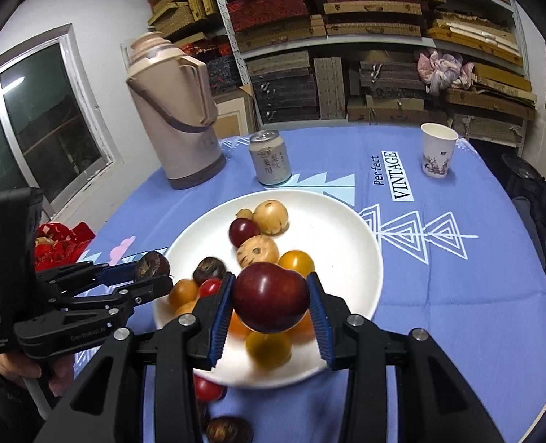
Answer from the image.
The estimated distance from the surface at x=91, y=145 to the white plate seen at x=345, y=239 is 157.9 cm.
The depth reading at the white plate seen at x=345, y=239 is 25.3 cm.
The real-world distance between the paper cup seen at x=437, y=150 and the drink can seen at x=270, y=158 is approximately 29.3 cm.
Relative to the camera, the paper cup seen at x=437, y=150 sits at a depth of 28.2 cm.
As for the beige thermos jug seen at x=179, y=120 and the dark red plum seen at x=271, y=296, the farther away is the beige thermos jug.
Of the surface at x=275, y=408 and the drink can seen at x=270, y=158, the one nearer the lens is the surface at x=275, y=408.
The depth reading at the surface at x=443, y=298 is 17.3 cm.
